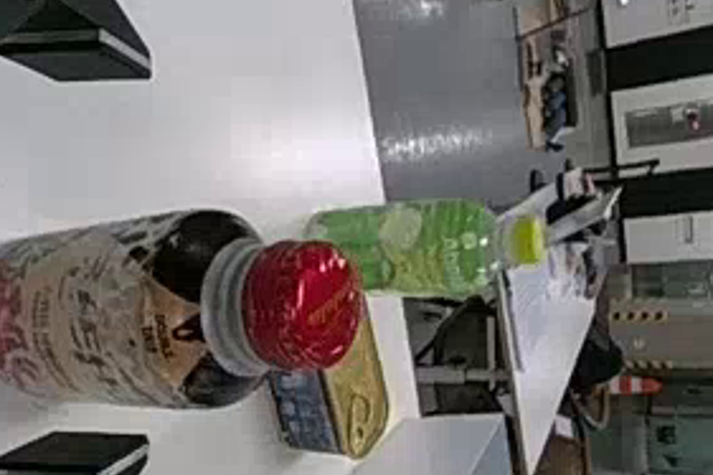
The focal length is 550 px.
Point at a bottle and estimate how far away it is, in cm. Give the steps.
Pixel: (148, 313)
Endpoints: (170, 214), (170, 407)
Span in pixels = 407 - 214 = 193 px
True span: about 5.7 cm
Distance from the camera = focal length * true span / span in pixels = 550 * 5.7 / 193 = 16.2 cm
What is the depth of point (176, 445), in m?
0.263
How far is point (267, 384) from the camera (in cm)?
32.3
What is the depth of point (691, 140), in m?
6.666
